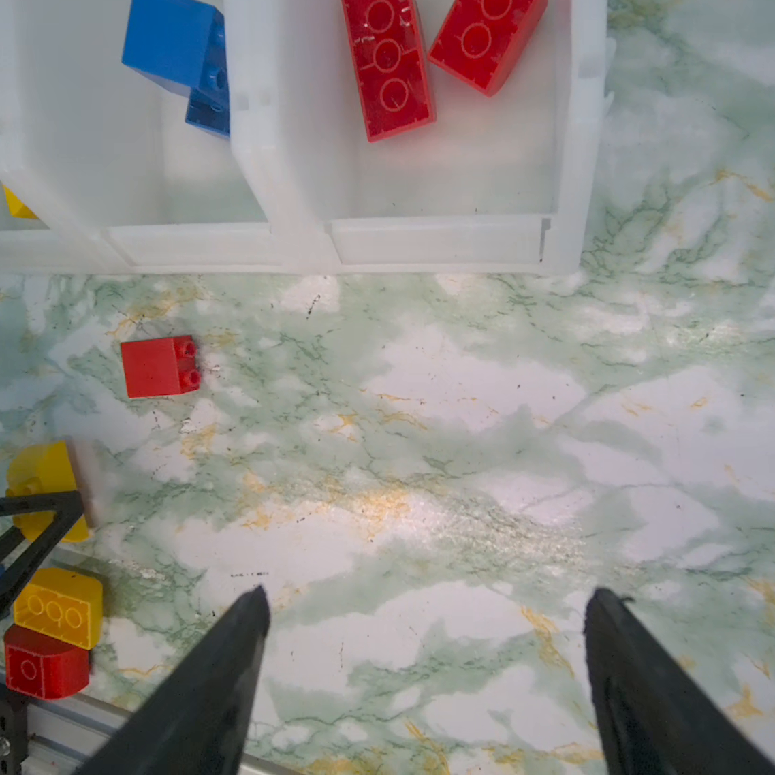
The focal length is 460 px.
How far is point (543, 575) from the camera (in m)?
0.238
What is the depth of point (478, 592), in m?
0.247
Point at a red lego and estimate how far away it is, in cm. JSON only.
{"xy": [497, 10], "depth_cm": 19.2}
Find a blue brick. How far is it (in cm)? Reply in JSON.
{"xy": [175, 44], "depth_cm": 19.3}
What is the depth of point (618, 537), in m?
0.227
